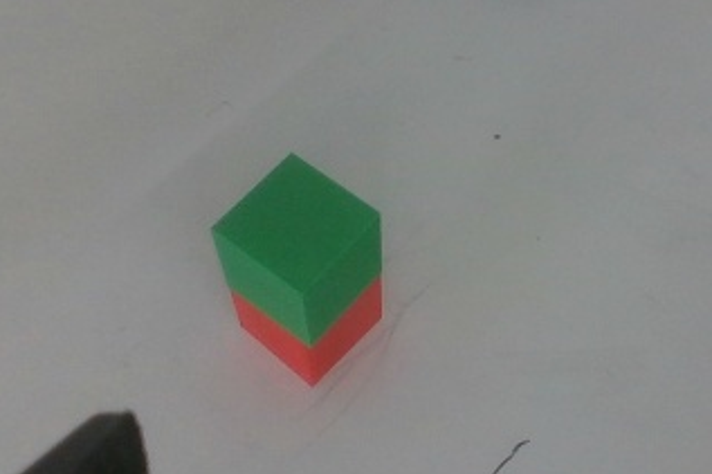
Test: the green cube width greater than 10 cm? no
